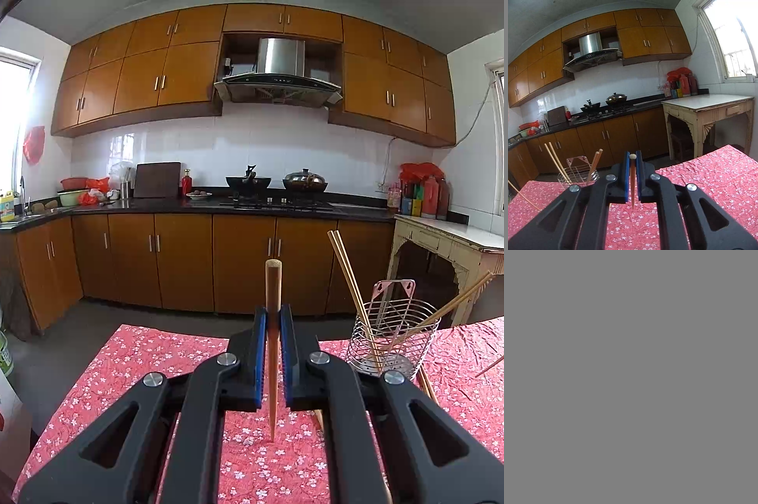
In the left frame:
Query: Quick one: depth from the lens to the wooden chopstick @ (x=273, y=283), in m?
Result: About 0.104 m.
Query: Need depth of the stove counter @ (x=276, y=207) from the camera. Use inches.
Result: Approximately 54.6 in.
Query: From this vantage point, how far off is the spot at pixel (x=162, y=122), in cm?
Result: 169.2 cm from the camera.
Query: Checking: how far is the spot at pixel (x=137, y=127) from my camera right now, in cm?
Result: 170.5 cm from the camera.
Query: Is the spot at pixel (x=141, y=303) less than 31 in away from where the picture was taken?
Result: no
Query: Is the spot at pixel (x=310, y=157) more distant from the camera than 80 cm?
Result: yes
